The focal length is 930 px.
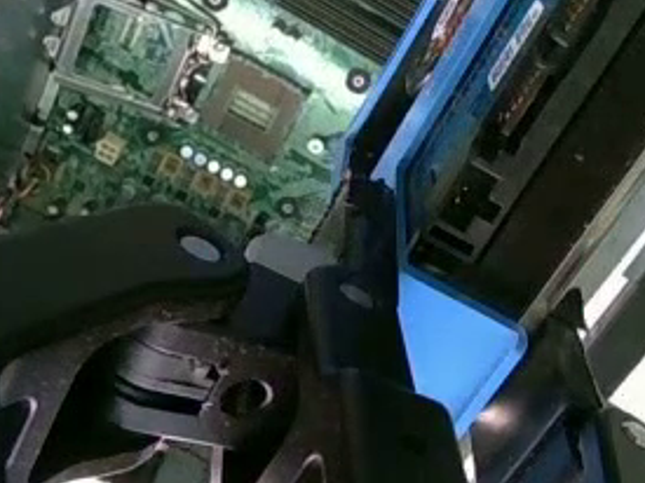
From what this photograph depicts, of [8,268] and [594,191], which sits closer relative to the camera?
[8,268]

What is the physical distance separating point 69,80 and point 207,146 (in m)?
0.07

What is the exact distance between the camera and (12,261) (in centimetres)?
9.4

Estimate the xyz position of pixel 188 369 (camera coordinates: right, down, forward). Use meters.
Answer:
(-0.015, 0.015, 0.106)

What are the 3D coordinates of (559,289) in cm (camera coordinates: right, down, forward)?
(3.8, 0.8, 14.6)

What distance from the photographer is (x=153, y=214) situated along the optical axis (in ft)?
0.37

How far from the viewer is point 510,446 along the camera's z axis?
135 mm

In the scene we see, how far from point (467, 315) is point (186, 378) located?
0.04 m

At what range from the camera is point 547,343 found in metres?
0.14

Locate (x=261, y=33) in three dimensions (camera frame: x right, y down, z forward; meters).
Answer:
(-0.027, -0.095, 0.448)

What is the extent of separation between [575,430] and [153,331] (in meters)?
0.06

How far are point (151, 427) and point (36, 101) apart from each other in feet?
1.30

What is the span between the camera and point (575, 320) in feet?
0.49

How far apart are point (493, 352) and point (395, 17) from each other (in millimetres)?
320

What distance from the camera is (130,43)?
0.46 m

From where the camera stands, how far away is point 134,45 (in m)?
0.46

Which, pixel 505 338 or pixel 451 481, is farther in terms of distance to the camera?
pixel 505 338

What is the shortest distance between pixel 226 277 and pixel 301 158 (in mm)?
366

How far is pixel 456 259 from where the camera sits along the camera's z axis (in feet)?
0.47

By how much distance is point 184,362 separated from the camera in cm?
10.6
